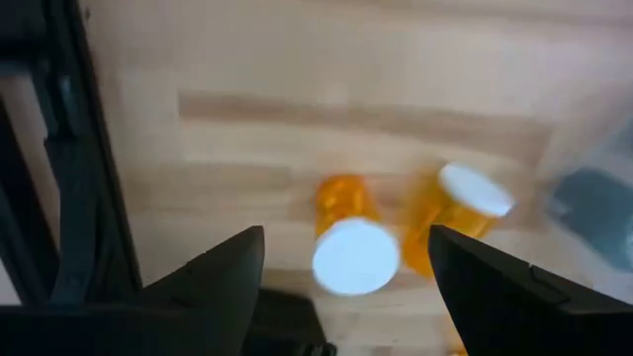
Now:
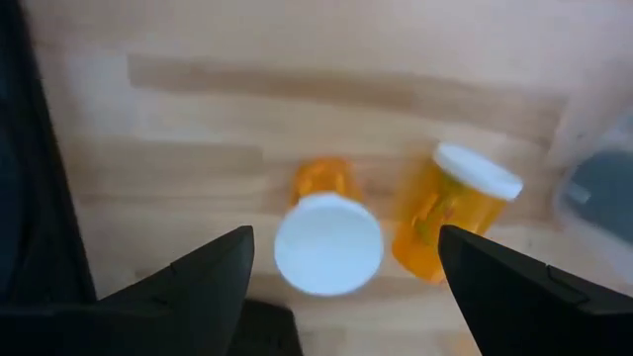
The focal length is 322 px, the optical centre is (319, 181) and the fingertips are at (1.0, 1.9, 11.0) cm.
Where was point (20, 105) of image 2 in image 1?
[91, 136]
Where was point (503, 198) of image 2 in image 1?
[495, 215]
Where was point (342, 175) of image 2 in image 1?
[360, 192]
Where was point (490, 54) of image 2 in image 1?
[489, 91]
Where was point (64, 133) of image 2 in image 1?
[121, 154]
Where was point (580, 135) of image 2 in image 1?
[564, 158]
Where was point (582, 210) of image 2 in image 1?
[564, 220]
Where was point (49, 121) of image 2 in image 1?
[109, 145]
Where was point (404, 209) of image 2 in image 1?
[411, 217]
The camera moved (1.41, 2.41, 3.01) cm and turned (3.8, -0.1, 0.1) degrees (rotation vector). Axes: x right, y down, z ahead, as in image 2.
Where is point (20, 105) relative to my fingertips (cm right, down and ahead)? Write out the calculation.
Same point in image 1: (91, 136)
Lens distortion: small
Corrected for the turn = (91, 136) rotated by (-3.8, 0.1, -0.1) degrees = (93, 158)
Disparity in x = 93 - 20 = 73 px
Pixels from centre = 93 - 319 = -226 px
Depth = (focal length * move right - pixels from centre * move ahead) / disparity = (322 * 1.41 - (-226) * 3.01) / 73 = (454.02 - (-680.26)) / 73 = 1134.28 / 73 = 15.5 cm
Right of the camera: about -14.6 cm
Down from the camera: about -3.7 cm
From the fingertips = (right, down, depth) - fingertips = (-14.6, -3.7, 15.5) - (1.0, 1.9, 11.0) = (-15.6, -5.6, 4.5) cm
Between the fingers? no
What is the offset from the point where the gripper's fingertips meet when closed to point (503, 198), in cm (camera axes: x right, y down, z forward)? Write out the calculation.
Same point in image 1: (495, 215)
Lens distortion: small
Corrected for the turn = (495, 215) rotated by (-3.8, 0.1, -0.1) degrees = (497, 237)
Disparity in y = 237 - 198 = 39 px
Pixels from centre = 237 - 181 = 56 px
Depth = (focal length * move down - pixels from centre * move ahead) / disparity = (322 * 2.41 - 56 * 3.01) / 39 = (776.02 - 168.56) / 39 = 607.46 / 39 = 15.6 cm
Right of the camera = (x - centre x) * depth / focal length = (503 - 319) * 15.6 / 322 = 8.9 cm
Down from the camera = (y - centre y) * depth / focal length = (198 - 181) * 15.6 / 322 = 0.8 cm
From the fingertips = (right, down, depth) - fingertips = (8.9, 0.8, 15.6) - (1.0, 1.9, 11.0) = (7.9, -1.1, 4.6) cm
Between the fingers? no
